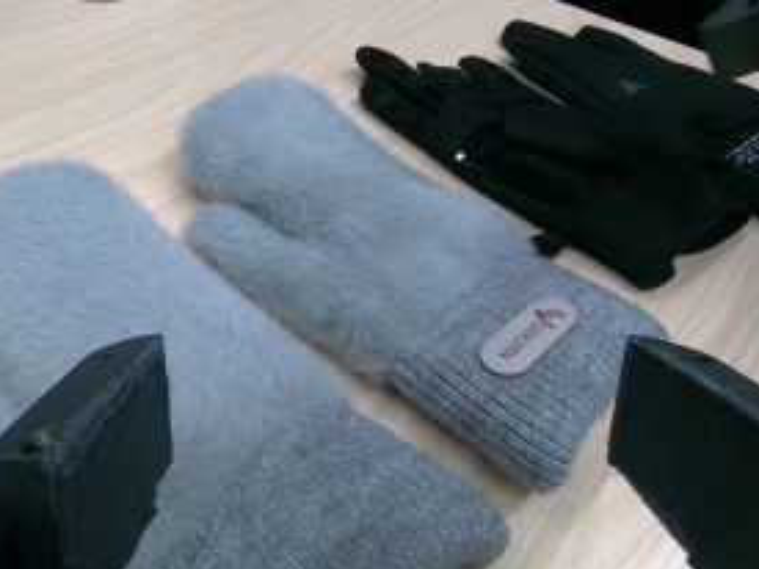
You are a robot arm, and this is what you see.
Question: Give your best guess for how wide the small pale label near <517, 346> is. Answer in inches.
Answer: Probably around 0.6 in.

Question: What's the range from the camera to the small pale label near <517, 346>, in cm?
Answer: Close to 18.7 cm.

